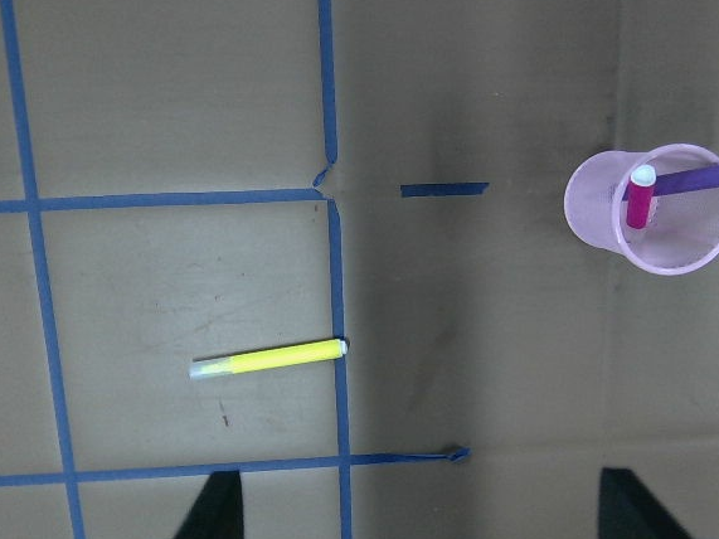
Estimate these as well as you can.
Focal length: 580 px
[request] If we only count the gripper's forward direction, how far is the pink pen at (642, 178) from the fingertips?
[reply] The pink pen at (642, 178) is 22.7 centimeters ahead.
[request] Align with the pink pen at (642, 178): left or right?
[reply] Right!
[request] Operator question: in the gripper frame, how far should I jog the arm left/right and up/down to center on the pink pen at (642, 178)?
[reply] Go 15.9 centimeters right and 9.1 centimeters up.
